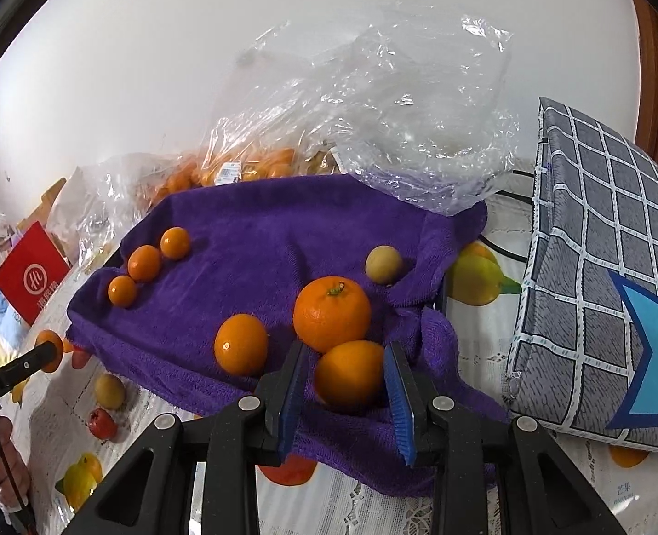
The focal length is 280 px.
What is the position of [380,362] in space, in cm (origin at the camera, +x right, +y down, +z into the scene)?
(2.3, 4.2, 11.9)

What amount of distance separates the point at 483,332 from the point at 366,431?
10.1 centimetres

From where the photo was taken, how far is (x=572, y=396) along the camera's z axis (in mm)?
84

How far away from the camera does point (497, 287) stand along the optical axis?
0.171 metres

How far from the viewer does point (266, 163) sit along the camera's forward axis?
33.4cm

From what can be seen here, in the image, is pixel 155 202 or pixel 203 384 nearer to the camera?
pixel 203 384

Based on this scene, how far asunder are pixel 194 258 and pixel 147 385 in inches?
5.36

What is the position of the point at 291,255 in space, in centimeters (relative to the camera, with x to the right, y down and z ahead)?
(-3.0, -1.0, 22.4)

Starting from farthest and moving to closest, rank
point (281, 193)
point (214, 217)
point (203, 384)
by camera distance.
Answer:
point (214, 217)
point (281, 193)
point (203, 384)

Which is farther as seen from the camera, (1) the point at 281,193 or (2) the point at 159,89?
(2) the point at 159,89

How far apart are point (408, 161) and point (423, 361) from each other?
0.562 ft

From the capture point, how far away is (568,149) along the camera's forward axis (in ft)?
0.543

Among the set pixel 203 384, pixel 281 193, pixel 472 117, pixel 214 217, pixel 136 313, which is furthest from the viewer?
pixel 214 217

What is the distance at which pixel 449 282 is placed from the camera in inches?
7.24

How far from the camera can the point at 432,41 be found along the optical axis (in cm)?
26.7

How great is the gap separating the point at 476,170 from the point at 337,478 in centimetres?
22.2

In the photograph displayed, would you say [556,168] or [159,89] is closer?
[556,168]

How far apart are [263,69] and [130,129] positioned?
40.1cm

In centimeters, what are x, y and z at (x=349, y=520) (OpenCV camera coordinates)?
(0.7, 11.5, 9.0)

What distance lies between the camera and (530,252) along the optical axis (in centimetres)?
15.8

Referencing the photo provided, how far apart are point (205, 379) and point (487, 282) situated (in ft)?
0.606

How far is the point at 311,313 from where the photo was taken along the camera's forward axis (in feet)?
0.468

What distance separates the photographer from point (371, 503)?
95 mm
